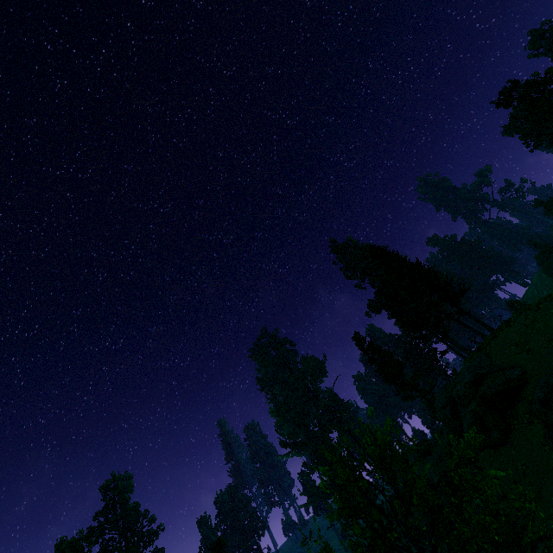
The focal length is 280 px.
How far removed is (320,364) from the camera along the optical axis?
2884 inches

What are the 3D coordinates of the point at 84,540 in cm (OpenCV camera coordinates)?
(-4589, 6301, 6600)

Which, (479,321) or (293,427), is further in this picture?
(293,427)

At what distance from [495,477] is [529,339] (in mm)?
11404

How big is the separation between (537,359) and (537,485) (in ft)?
25.4

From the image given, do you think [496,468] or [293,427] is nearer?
[496,468]

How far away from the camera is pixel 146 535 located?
70188 mm

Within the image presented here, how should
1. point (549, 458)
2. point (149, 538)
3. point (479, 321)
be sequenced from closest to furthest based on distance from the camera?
point (549, 458) → point (479, 321) → point (149, 538)

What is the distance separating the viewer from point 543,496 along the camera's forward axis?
16.8m

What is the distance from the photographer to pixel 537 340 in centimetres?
1942

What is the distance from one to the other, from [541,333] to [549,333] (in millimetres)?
582

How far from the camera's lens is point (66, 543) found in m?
60.7

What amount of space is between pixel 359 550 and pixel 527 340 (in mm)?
20791

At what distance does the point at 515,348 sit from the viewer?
818 inches

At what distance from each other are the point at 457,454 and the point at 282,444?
8289cm

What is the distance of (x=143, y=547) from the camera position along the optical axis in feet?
224

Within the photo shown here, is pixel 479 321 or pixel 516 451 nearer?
pixel 516 451

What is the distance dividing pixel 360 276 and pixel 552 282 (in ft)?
131

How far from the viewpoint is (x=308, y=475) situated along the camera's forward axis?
7862 centimetres

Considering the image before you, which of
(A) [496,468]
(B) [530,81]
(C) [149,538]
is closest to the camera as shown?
(A) [496,468]

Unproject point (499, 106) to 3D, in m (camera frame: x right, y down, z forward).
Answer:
(33.47, -25.45, 41.44)

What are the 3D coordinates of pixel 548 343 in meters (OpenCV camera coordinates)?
(18.38, 4.53, 18.70)

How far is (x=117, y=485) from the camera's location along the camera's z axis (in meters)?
77.2
